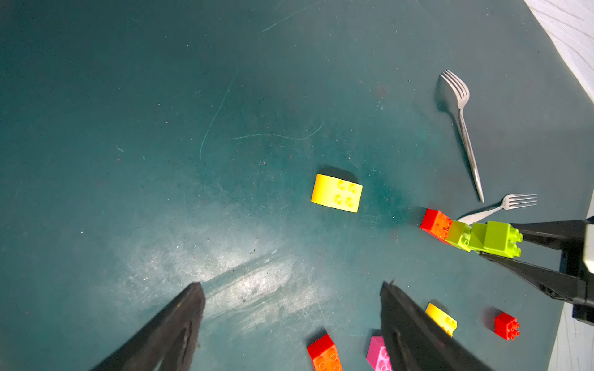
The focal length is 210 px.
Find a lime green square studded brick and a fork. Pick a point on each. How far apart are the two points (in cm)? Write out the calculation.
Lime green square studded brick: at (496, 237), depth ≈ 24.1 cm
Fork: at (522, 200), depth ≈ 41.6 cm
Gap in the image plane ≈ 22.7 cm
Depth gap = 41.6 - 24.1 = 17.5 cm
Distance = √(gap in the image plane² + depth gap²) = √(22.7² + 17.5²) = 28.7 cm
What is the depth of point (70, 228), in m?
0.171
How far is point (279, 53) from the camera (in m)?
0.222
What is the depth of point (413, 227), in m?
0.313
